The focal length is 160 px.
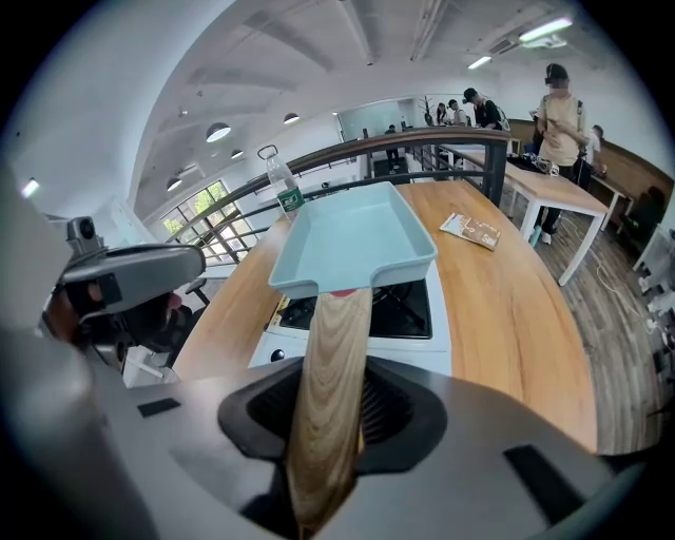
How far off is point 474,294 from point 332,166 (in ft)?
22.822

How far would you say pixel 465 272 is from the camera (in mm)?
283

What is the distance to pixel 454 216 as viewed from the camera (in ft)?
1.262

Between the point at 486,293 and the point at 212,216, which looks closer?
the point at 486,293

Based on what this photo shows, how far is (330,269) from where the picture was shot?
0.524 feet

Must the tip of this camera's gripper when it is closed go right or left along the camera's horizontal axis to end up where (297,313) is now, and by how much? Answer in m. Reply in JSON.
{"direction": "left", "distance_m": 0.054}

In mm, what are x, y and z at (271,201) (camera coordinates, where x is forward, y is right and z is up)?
(6601, -3012, 3334)

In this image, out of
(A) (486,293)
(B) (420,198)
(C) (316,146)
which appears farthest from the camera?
(C) (316,146)

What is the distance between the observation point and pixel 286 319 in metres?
0.235

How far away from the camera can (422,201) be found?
52.7cm

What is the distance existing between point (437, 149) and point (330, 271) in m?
2.682

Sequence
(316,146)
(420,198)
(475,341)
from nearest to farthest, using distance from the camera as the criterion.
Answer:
1. (475,341)
2. (420,198)
3. (316,146)

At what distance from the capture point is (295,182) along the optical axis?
53.4cm

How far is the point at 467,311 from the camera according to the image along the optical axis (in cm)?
23.1

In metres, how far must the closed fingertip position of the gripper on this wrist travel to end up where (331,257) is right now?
0.096

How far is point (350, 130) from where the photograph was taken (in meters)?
4.726

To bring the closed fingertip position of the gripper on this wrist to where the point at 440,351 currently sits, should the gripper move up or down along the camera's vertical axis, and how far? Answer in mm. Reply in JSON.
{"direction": "down", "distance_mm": 29}

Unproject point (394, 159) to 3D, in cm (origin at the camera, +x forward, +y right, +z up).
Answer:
(497.2, 211.3, 426.7)

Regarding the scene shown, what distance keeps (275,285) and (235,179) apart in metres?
7.523

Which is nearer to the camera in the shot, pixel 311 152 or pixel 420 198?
pixel 420 198

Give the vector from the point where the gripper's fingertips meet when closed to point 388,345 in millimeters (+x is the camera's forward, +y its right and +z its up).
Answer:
(60, 64, -26)

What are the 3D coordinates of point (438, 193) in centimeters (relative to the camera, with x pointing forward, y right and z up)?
(54.4, 40.6, 33.1)

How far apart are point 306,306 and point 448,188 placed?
2.442ft

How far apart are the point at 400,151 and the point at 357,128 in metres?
1.821

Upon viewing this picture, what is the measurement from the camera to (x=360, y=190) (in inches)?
8.05

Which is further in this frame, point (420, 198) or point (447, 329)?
point (420, 198)

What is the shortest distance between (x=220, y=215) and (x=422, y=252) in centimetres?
741.0
